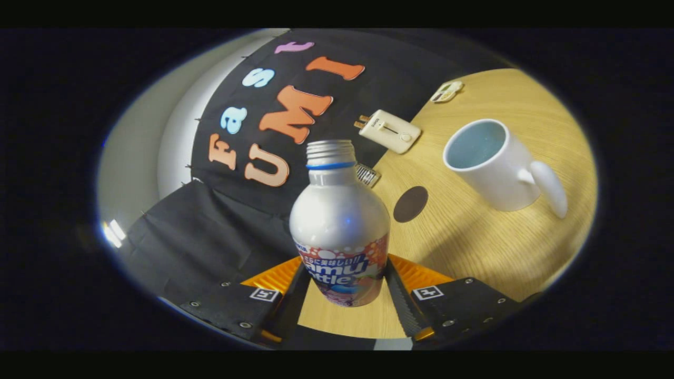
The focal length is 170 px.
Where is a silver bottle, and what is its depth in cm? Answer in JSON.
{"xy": [340, 220], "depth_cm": 8.6}
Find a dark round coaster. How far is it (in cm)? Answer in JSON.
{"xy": [410, 204], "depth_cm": 29.3}
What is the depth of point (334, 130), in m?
0.72
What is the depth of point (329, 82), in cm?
57.1
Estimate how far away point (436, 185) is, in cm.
25.8
